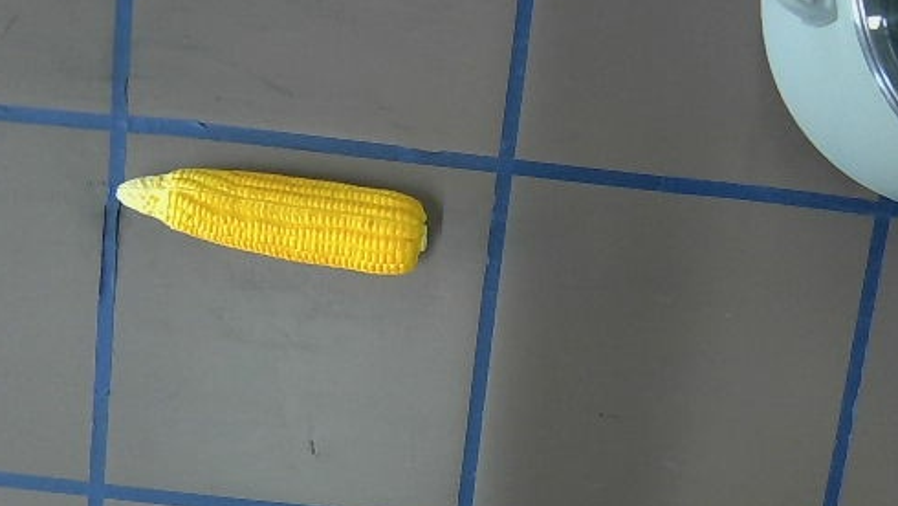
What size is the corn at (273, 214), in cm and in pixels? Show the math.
True span ≈ 18.6 cm
Edges: (117, 190), (425, 239)
Span in the image = √((425 - 117)² + (239 - 190)²) = 312 px
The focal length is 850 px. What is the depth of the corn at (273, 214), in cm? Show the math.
Depth = focal length · true span / span in the image = 850 · 18.6 / 312 = 50.7 cm
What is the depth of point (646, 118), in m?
0.525
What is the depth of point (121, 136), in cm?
52.5
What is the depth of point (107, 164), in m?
0.527
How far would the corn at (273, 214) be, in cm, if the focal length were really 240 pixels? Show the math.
Depth = focal length · true span / span in the image = 240 · 18.6 / 312 = 14.3 cm
